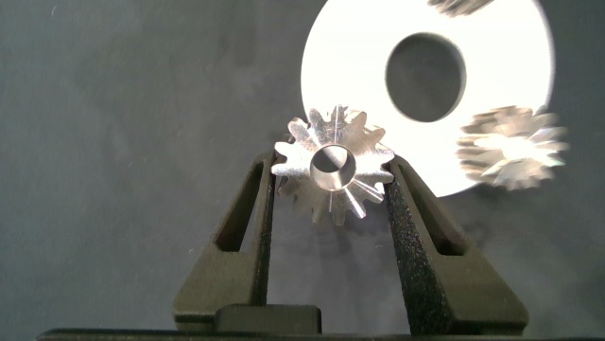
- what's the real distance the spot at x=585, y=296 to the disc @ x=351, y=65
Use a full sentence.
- The 3D distance between the spot at x=585, y=296 and the disc @ x=351, y=65 comes to 0.211 meters.
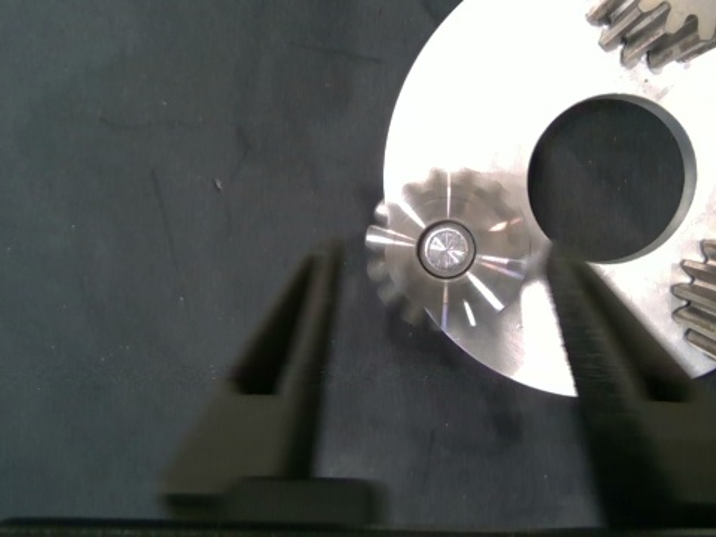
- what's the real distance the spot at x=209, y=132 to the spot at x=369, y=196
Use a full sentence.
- The 3D distance between the spot at x=209, y=132 and the spot at x=369, y=196 comes to 0.055 meters.
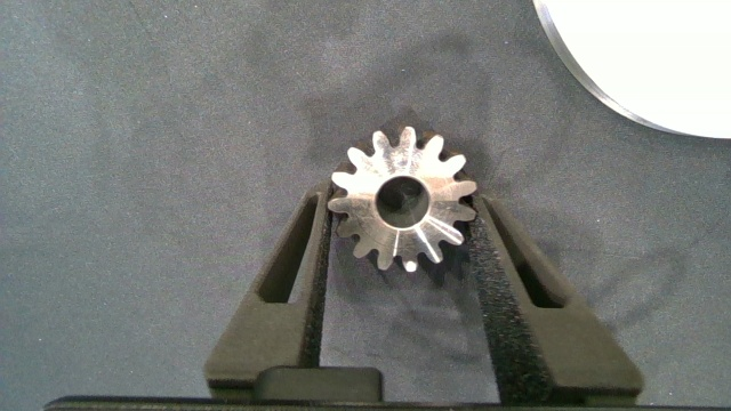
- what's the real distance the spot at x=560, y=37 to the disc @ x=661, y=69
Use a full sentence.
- The 3D distance between the spot at x=560, y=37 and the disc @ x=661, y=69 comes to 0.033 meters.
